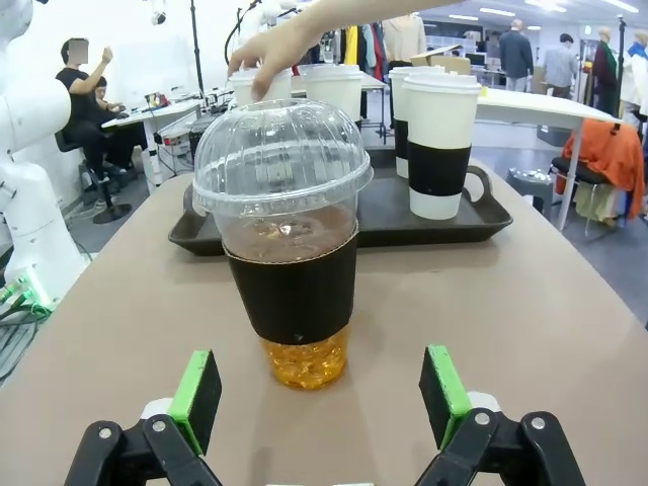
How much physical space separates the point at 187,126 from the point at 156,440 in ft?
8.355

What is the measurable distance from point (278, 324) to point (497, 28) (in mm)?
6559

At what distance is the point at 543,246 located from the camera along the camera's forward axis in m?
0.371

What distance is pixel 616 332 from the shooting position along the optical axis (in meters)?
0.244

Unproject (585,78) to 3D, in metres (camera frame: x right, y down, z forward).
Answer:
(3.352, -2.245, 3.456)

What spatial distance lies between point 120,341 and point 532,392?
0.330 m

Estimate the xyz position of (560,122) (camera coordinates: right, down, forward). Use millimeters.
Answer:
(1206, -672, 1519)

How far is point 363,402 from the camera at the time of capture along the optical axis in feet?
0.741

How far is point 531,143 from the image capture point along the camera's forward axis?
407.0cm

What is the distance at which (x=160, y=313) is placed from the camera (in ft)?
1.031

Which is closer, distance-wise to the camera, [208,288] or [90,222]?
[208,288]

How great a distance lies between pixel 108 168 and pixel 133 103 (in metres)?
0.878

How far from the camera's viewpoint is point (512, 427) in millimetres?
89

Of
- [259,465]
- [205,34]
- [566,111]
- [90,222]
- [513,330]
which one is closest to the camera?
[259,465]

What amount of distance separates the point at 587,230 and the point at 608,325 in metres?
2.483

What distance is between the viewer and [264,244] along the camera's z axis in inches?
6.51

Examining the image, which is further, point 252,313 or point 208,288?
point 208,288

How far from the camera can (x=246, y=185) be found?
15.2cm

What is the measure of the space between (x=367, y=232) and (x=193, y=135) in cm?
207.0

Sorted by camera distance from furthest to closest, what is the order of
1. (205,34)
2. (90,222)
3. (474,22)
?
(474,22), (90,222), (205,34)

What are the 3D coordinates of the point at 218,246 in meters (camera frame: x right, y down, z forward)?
(-0.113, -0.007, 0.378)

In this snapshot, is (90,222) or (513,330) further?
(90,222)

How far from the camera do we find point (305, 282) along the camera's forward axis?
0.179m
